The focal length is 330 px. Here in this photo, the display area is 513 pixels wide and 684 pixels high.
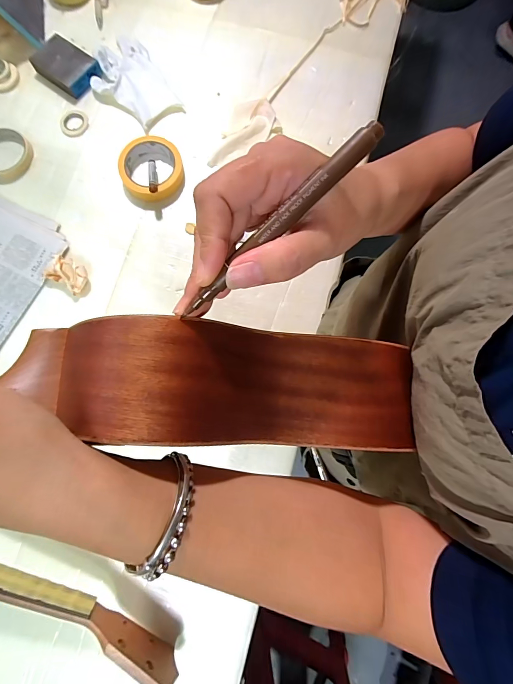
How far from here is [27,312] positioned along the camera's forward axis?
0.478 meters

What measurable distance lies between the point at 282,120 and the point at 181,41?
0.235 m

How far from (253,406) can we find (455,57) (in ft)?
6.078

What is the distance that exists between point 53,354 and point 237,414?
111 mm

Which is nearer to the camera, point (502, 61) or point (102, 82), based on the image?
point (102, 82)

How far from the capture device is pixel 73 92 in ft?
1.718

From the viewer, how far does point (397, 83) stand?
51.82 inches

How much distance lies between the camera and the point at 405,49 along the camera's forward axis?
1.292 meters

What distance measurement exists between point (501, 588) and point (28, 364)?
267mm

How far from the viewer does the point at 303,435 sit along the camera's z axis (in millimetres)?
209

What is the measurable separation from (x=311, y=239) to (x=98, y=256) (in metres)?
0.451

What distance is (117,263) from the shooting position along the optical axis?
0.503 m

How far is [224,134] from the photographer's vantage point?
535 millimetres

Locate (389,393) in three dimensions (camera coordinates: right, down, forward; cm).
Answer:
(8.4, 3.3, 22.4)

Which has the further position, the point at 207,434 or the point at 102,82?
the point at 102,82

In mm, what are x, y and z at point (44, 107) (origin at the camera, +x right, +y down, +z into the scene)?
(-369, -405, 530)

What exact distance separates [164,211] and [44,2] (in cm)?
48.9

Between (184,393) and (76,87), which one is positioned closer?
(184,393)

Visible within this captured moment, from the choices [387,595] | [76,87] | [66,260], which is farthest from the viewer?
[76,87]

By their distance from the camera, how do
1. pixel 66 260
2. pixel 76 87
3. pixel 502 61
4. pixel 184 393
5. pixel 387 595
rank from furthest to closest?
pixel 502 61 > pixel 76 87 > pixel 66 260 > pixel 387 595 > pixel 184 393

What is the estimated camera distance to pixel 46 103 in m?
0.532

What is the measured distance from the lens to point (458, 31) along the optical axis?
132.6 centimetres

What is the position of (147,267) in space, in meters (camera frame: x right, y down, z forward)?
(-0.175, -0.118, 0.507)
